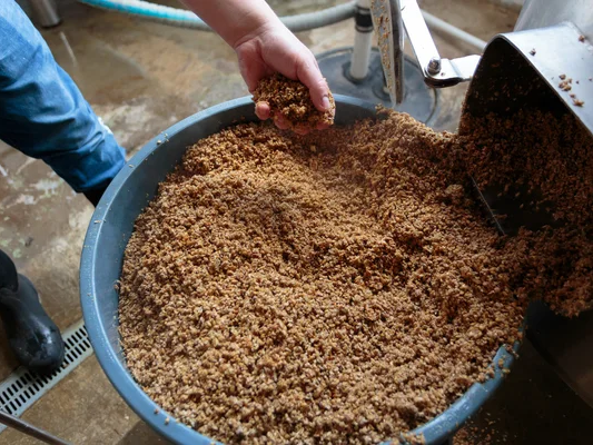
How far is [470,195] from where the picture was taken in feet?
2.71

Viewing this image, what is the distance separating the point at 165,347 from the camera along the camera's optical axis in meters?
0.71

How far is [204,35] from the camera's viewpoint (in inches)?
77.1

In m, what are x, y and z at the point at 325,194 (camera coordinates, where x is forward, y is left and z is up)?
(0.89, -0.06, 0.06)

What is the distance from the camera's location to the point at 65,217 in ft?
4.47

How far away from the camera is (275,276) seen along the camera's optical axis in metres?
0.76

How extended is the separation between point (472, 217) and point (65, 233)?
1.15 m

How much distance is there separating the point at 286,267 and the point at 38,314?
723 mm

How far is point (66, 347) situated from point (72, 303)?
14 cm

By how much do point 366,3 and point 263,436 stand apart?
4.10 feet

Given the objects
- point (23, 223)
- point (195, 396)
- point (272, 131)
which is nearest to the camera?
point (195, 396)

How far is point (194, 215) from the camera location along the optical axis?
0.82m

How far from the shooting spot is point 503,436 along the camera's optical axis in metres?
0.97

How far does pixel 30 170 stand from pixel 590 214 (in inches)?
61.6

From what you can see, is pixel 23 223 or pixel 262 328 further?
pixel 23 223

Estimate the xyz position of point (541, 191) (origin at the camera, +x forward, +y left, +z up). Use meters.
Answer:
(0.76, -0.42, 0.05)

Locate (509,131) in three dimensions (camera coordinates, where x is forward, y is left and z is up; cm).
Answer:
(80, -38, 16)

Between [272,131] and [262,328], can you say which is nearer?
[262,328]

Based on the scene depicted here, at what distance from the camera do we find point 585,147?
0.71 metres

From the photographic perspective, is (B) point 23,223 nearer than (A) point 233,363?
No

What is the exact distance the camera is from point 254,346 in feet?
2.20

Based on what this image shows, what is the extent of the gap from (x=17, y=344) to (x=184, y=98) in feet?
3.37

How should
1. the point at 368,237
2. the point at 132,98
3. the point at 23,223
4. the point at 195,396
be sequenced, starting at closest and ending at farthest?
the point at 195,396 → the point at 368,237 → the point at 23,223 → the point at 132,98
